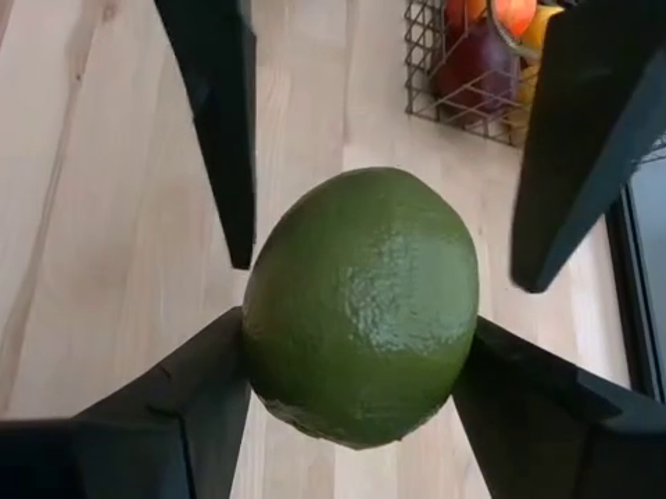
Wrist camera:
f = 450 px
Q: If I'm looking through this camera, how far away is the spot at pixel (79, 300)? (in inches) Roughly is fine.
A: about 10 inches
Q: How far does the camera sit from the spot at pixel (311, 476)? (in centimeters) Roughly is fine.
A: about 28 centimeters
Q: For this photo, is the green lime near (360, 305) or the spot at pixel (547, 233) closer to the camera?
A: the green lime near (360, 305)
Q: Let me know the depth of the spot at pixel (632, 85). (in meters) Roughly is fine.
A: about 0.09 meters
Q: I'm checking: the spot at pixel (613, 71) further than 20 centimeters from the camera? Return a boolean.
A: false
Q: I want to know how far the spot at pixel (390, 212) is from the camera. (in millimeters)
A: about 84 millimeters
